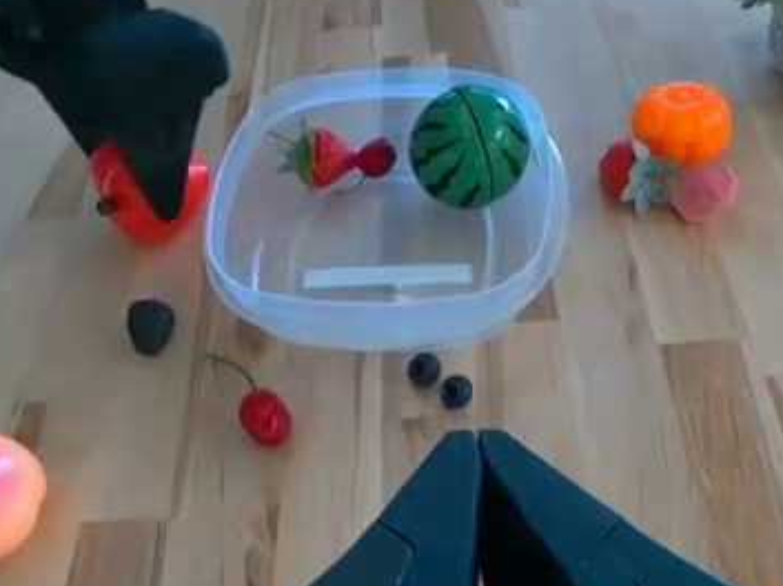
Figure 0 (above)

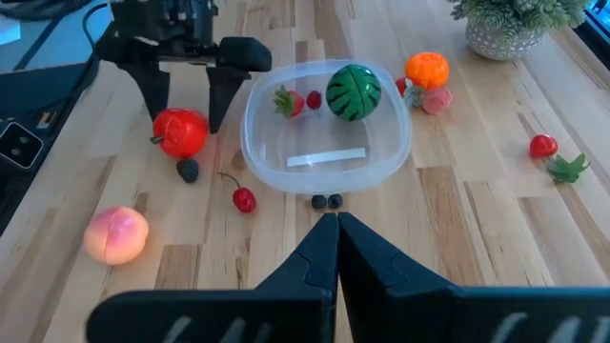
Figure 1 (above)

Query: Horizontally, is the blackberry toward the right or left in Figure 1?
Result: Left
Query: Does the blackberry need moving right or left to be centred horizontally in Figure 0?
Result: Right
